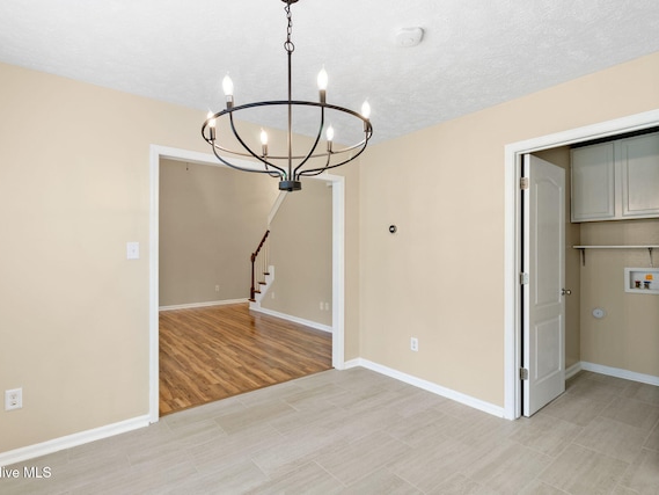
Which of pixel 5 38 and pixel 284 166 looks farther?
pixel 284 166

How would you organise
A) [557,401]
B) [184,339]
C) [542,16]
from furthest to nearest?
[184,339]
[557,401]
[542,16]

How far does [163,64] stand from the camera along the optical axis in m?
2.23

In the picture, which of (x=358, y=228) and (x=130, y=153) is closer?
(x=130, y=153)

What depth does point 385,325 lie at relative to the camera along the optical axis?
3904 mm

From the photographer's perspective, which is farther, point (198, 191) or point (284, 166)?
point (198, 191)

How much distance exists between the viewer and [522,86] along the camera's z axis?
8.66ft

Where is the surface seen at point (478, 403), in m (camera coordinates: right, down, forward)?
(1.26, 1.32, 3.08)

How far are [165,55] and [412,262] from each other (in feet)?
8.82

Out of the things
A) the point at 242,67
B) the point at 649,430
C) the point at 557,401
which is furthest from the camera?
the point at 557,401

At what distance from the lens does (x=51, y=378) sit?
2.34 meters

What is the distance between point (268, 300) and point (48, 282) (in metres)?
4.89

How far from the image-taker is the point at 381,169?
12.9 ft

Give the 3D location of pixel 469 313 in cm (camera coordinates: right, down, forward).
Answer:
(121, 57, 316)

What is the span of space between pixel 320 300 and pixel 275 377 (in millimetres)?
2204

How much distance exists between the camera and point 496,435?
266 cm

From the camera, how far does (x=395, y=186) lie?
3790mm

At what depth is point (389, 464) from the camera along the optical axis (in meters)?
2.29

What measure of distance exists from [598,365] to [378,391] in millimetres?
2508

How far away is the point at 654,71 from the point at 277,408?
3.50 meters

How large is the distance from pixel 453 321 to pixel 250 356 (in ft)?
8.17

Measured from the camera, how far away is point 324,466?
2260 millimetres

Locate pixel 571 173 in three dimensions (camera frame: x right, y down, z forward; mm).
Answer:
(2620, -804, 4003)
